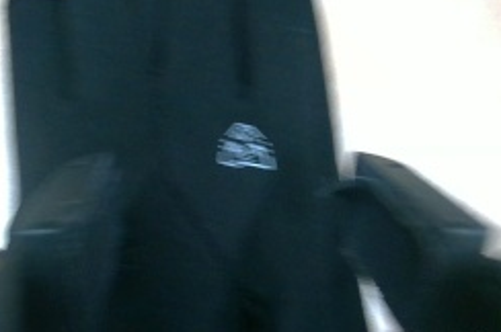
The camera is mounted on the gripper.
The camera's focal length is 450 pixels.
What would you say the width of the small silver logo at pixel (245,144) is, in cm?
1.8 cm.
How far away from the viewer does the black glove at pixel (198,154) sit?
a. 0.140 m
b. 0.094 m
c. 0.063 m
a. 0.140 m
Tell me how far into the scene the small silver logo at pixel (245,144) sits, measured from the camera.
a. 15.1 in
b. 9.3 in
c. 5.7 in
c. 5.7 in
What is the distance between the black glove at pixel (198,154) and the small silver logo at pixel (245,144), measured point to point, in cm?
1.6 cm.
